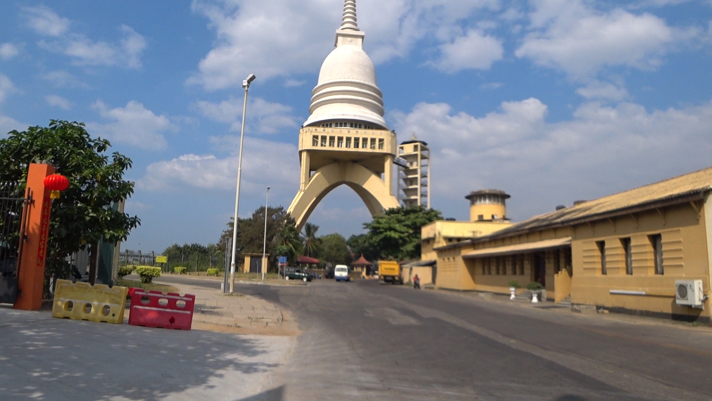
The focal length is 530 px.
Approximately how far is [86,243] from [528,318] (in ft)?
42.0

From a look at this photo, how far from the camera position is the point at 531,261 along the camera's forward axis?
28578 millimetres

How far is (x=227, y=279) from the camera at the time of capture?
76.8ft

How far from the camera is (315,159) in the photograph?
74.8 m

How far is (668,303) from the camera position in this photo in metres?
16.2

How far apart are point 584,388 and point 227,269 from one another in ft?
63.1

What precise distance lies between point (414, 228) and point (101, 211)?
50345 millimetres

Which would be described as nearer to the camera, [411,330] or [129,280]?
[411,330]

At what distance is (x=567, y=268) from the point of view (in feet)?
80.0

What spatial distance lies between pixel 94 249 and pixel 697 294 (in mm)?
16970

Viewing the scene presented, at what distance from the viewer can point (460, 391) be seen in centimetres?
637

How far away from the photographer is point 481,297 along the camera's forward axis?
2958 centimetres

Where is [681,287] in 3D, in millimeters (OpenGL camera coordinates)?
(9253, -2483, -15133)

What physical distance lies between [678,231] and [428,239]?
116 ft

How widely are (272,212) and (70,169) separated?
4745cm

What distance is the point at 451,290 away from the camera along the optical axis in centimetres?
3941

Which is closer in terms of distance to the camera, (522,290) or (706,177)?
(706,177)

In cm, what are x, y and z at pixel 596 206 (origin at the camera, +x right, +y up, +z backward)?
(1089, -29, -2406)

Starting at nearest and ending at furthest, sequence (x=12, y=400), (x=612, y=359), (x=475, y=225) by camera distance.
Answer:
(x=12, y=400), (x=612, y=359), (x=475, y=225)

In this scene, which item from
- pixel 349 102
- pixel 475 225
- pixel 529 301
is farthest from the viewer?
pixel 349 102

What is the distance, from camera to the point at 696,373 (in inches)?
295

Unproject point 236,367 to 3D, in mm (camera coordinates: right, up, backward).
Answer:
(-1713, -2401, -7648)

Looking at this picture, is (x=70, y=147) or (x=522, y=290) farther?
(x=522, y=290)
